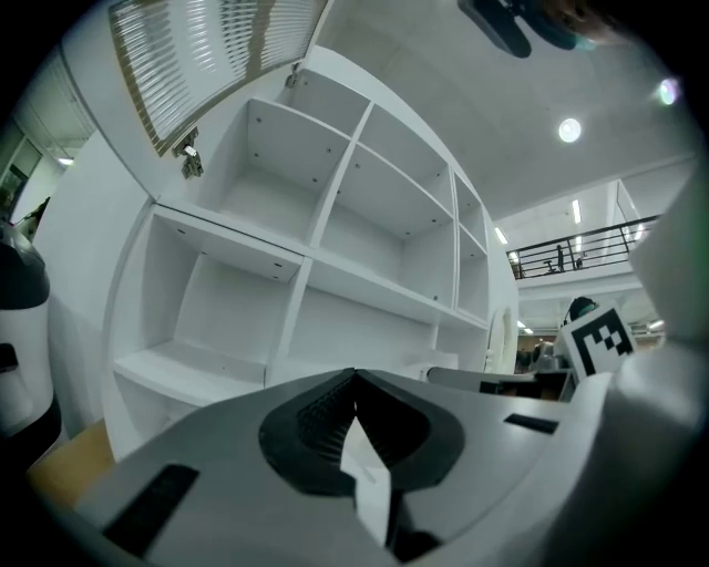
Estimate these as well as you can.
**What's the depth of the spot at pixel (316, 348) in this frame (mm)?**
Roughly 476 millimetres.

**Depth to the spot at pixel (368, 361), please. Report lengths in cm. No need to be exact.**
Roughly 55 centimetres.

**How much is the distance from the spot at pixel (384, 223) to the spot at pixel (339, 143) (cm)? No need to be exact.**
Roughly 33 centimetres.

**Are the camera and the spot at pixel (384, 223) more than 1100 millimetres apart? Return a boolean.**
False

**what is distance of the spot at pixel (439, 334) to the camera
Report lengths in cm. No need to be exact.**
Roughly 72 centimetres.

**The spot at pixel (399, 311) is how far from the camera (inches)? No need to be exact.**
Roughly 22 inches.

